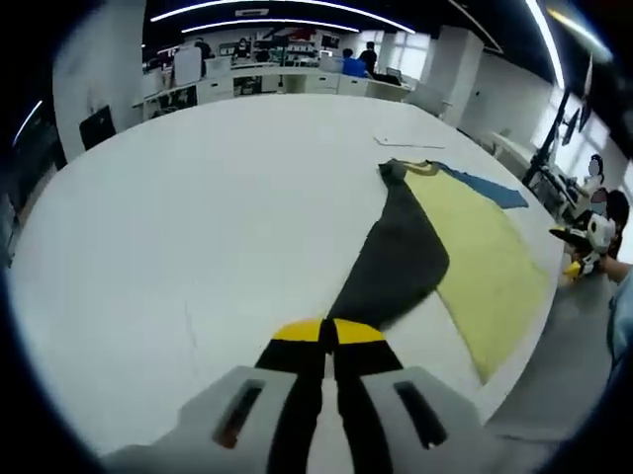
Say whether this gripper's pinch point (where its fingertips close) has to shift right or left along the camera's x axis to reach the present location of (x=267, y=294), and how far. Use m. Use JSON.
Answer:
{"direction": "left", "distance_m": 0.060}

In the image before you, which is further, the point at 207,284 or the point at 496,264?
the point at 496,264

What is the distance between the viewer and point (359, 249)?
0.268m

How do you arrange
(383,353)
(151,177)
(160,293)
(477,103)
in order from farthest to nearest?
(477,103) → (151,177) → (160,293) → (383,353)

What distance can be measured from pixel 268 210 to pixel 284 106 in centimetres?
55.9

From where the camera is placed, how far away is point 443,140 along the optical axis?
647 mm

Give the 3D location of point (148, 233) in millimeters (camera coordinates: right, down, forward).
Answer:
(-275, 0, 239)

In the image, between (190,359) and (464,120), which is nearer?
(190,359)

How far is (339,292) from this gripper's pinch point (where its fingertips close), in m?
0.103

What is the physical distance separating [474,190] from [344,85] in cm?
224.6

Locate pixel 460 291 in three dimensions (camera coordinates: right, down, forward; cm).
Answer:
(18.4, 8.0, 23.3)

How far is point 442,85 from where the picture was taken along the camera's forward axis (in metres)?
2.876

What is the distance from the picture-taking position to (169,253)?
224 millimetres

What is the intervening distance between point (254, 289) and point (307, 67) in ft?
10.316

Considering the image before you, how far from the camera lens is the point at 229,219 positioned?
0.278 meters

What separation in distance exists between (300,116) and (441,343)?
0.670 metres

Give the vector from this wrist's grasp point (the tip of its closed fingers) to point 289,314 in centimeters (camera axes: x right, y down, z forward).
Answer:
(-3.4, 3.3, 7.7)

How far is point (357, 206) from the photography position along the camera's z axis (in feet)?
1.062

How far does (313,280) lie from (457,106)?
468.8 centimetres

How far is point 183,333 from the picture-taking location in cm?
16.3

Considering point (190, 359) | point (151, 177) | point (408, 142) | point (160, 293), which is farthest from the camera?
point (408, 142)

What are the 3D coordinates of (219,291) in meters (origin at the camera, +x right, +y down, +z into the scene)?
(-0.118, 0.065, 0.205)

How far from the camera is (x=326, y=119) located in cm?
57.8

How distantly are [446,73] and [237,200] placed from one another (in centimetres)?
462.9

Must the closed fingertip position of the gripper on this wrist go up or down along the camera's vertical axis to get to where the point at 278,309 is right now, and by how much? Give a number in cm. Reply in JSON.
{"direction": "down", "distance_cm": 2.9}

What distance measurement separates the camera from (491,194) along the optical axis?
0.436 metres

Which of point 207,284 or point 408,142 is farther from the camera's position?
point 408,142
